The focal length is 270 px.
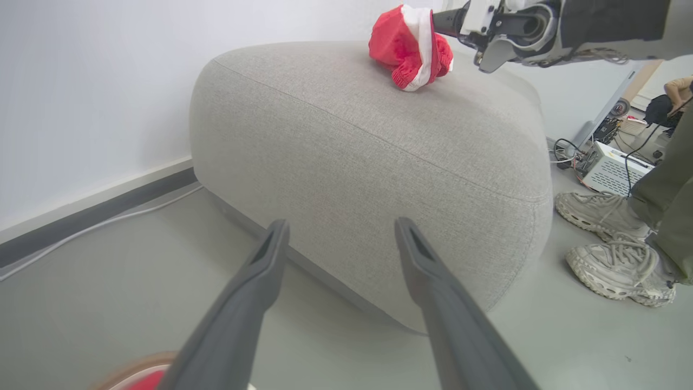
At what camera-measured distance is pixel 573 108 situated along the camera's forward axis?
1.173 meters

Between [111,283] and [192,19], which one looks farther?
[192,19]

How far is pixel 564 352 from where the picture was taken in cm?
49.1

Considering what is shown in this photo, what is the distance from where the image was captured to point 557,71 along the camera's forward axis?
1134mm

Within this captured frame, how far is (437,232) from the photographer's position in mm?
278

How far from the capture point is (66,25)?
33.3 centimetres

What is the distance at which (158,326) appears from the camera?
1.255 feet

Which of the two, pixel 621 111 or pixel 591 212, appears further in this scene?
pixel 621 111

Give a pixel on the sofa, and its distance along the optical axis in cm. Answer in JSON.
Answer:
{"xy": [379, 162], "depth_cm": 29.3}

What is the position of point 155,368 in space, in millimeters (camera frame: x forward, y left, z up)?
(233, 173, -165)

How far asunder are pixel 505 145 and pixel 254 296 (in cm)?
32.5

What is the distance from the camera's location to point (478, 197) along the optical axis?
0.265 meters

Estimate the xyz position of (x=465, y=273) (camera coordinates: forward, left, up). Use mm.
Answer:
(281, -127, -91)

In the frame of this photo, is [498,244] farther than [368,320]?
No

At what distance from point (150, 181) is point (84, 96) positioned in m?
0.215

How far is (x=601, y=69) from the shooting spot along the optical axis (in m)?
1.060

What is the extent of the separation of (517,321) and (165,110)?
2.694ft

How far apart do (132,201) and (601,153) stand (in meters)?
1.560
